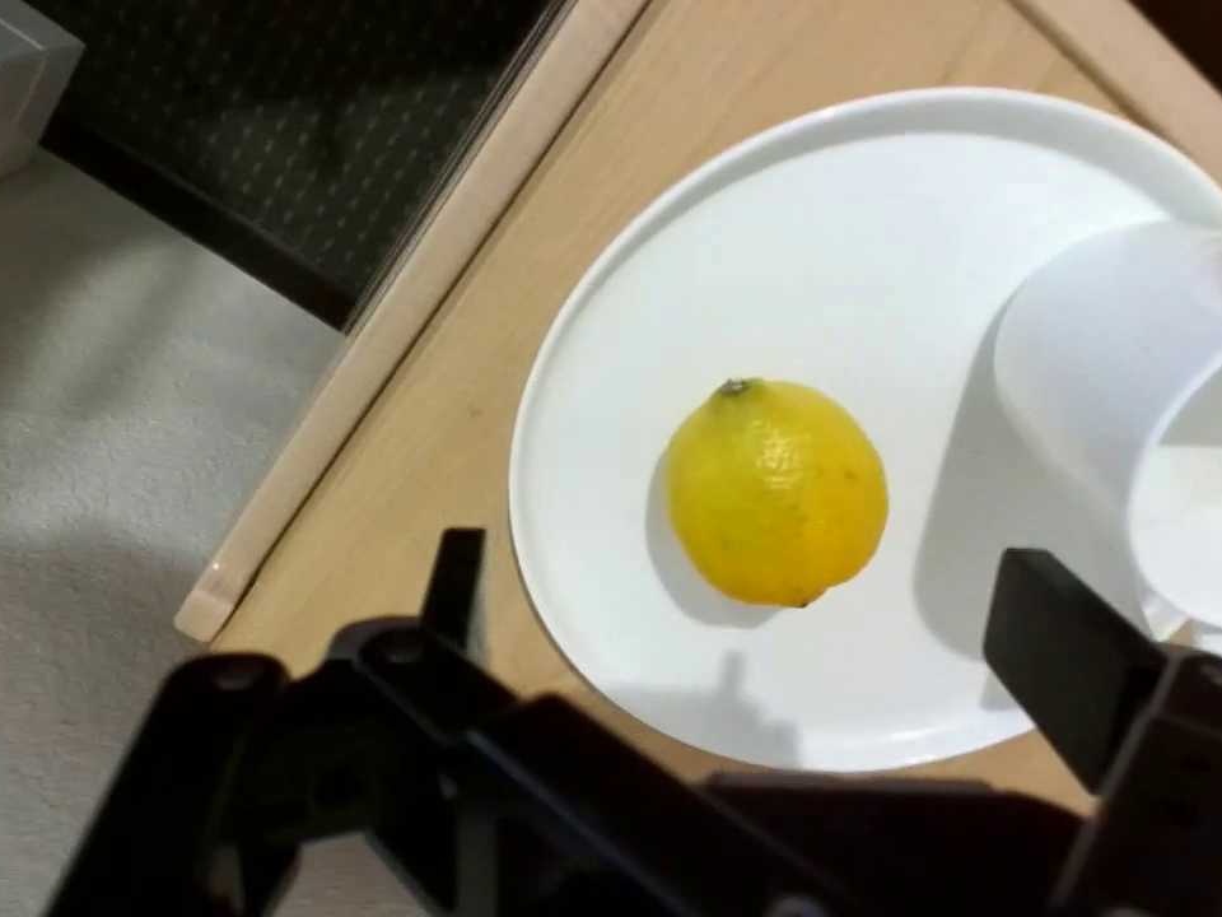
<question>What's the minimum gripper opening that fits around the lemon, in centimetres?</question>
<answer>6.6</answer>
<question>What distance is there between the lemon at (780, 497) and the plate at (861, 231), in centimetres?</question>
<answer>9.3</answer>
